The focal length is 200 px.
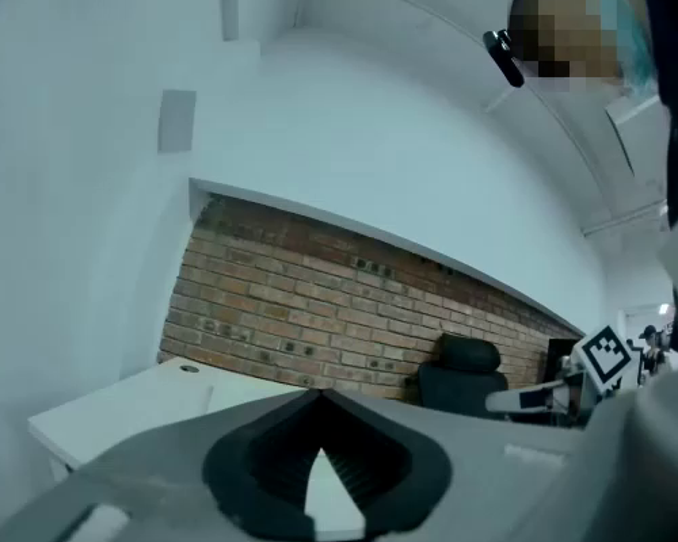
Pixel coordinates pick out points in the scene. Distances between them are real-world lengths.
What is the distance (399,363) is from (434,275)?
1.511 feet

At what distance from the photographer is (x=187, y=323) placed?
2.070 ft

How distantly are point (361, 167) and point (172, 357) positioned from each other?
1.063 metres

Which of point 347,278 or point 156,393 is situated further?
point 347,278

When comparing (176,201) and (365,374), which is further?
(365,374)

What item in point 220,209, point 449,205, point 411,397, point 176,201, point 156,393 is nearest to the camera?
point 156,393

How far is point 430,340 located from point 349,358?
417 mm

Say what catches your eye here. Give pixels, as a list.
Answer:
- table [132,408]

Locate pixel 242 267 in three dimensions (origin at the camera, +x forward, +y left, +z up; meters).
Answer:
(0.738, 0.374, 0.017)

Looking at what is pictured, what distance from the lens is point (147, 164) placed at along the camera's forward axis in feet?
1.642

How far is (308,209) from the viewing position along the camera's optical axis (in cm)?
73.8

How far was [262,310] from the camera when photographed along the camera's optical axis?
2.389 feet

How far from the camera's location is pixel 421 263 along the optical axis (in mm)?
981

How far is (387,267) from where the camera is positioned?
0.922 meters

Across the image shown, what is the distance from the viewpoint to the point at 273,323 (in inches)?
28.78

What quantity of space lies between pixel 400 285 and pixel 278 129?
0.851 m

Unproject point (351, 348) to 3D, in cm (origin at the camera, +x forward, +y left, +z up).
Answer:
(80.0, -5.7, -31.7)

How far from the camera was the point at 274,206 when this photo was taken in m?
0.757
